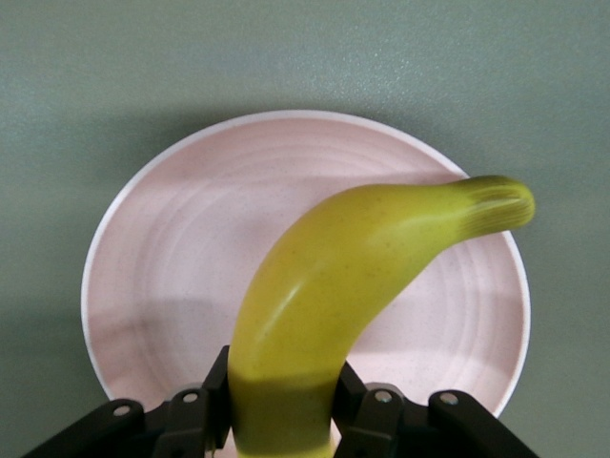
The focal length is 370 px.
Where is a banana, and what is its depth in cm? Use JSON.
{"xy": [356, 248], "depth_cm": 10.6}
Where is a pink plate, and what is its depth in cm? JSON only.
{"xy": [183, 239], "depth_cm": 17.3}
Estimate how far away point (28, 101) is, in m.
0.164
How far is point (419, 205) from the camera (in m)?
0.113
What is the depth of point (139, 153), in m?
0.168
